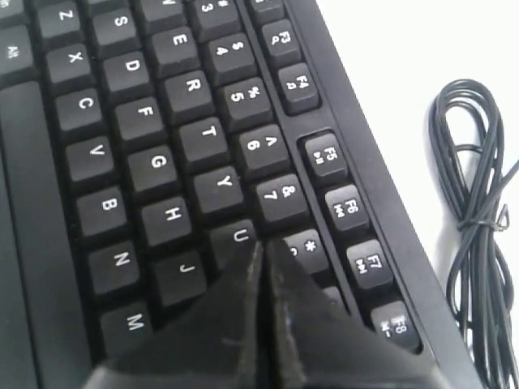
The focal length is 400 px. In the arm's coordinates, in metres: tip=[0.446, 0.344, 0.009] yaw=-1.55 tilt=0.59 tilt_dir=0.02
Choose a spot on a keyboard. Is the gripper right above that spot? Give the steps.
Keyboard: at (177, 133)
Going straight down, the gripper lands at: (263, 290)
Gap right in the picture ≈ -0.030 m
Gap up in the picture ≈ 0.051 m
Picture right, in the arm's axes = (cos(yaw), sin(yaw)) = (cos(-1.55), sin(-1.55)) = (0.021, -1.000)
Picture up, in the arm's axes = (-sin(yaw), cos(yaw)) = (1.000, 0.021)
Move = gap right * picture right + gap up * picture up = -0.030 * (0.021, -1.000) + 0.051 * (1.000, 0.021) = (0.050, 0.031) m
Goal = tip + move = (0.446, 0.344) + (0.050, 0.031) = (0.496, 0.375) m
Distance to move = sqrt(0.050^2 + 0.031^2) = 0.059 m
Lined up (within 0.02 m)? 0.059 >= 0.02, so no
